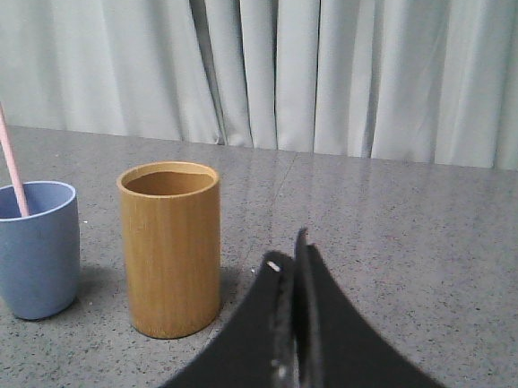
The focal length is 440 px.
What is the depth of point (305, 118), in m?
0.82
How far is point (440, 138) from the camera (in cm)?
80.2
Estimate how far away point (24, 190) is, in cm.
40.3
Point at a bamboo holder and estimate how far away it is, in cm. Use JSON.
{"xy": [170, 197], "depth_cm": 33.2}
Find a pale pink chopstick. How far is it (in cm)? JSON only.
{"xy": [22, 208], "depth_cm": 39.0}
